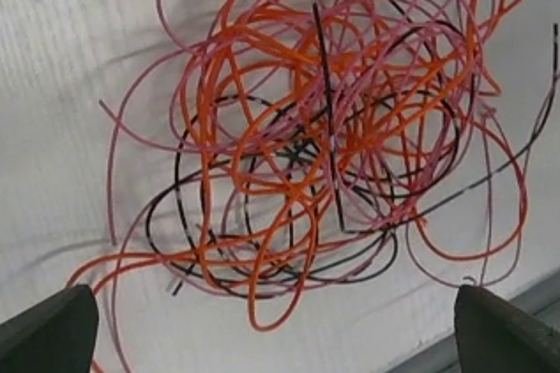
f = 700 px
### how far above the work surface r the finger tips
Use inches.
4.1 inches.

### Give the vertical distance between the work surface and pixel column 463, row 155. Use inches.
0.0 inches.

